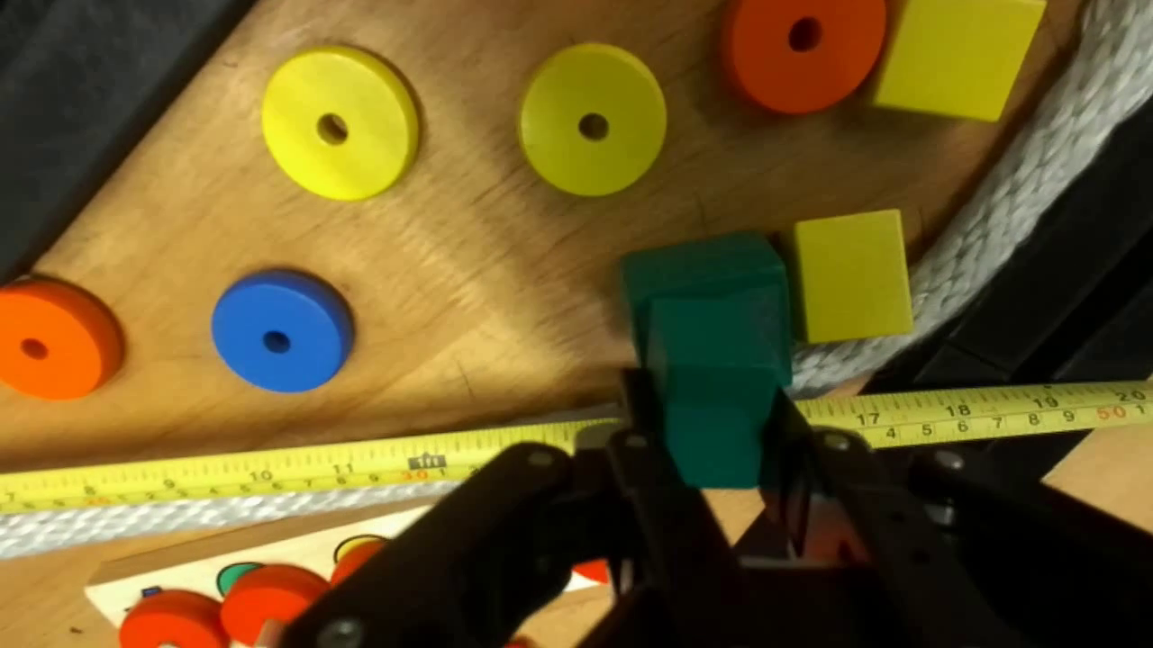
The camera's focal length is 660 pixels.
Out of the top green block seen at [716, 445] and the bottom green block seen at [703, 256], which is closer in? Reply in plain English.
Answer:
The top green block is the nearer one.
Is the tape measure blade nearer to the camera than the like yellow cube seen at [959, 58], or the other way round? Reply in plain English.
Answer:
It looks like the like yellow cube is nearer.
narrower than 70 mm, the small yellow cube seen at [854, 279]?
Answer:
Yes.
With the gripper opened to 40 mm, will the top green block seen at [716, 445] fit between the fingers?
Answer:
Yes.
